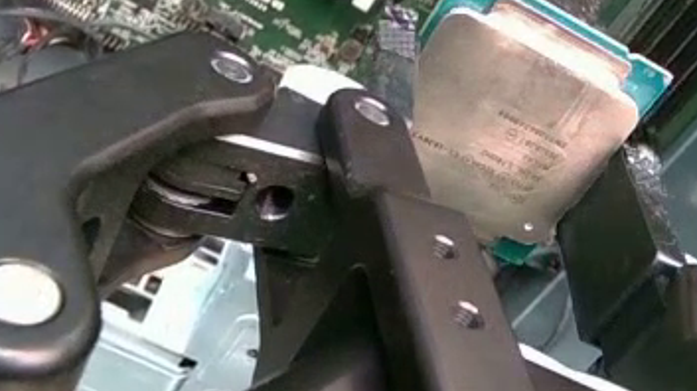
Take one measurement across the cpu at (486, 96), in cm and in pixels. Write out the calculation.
Actual size: about 4.2 cm
Opposite edges: (417, 50), (598, 171)
Size in pixels = sqrt((598 - 417)^2 + (171 - 50)^2) = 218 px
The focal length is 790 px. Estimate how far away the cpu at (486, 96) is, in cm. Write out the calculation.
Distance = focal length * actual size / size in pixels = 790 * 4.2 / 218 = 15.2 cm
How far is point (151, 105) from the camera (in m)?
0.088
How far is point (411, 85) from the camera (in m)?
0.127
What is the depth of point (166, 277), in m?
0.337
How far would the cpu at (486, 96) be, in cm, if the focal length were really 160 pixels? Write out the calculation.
Distance = focal length * actual size / size in pixels = 160 * 4.2 / 218 = 3.1 cm
